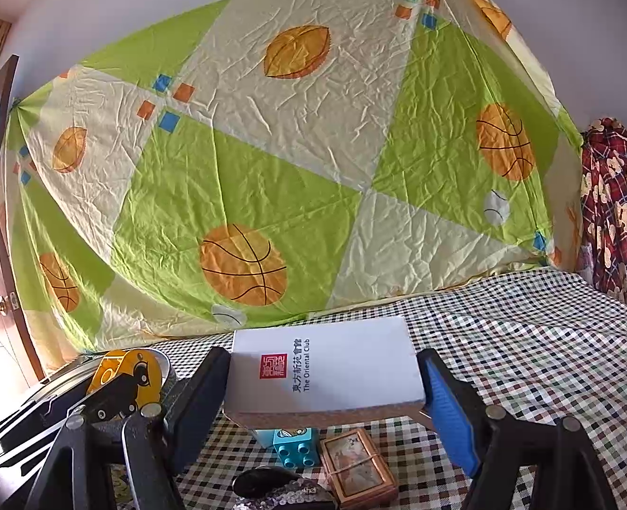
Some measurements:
Q1. How far away from the viewer does the checkered tablecloth near (555, 350) sit, in centimeters? Digits only.
A1. 22.8

Q2. What's the range from the camera to the spot at (296, 32), in centimeters? Digits only.
A2. 44.6

Q3. What distance is the spot at (345, 285) from the camera at, in centimeters? Digits only.
A3. 51.4

Q4. What is the distance between the camera and the spot at (140, 91), in centimeters? Digits only.
A4. 46.4

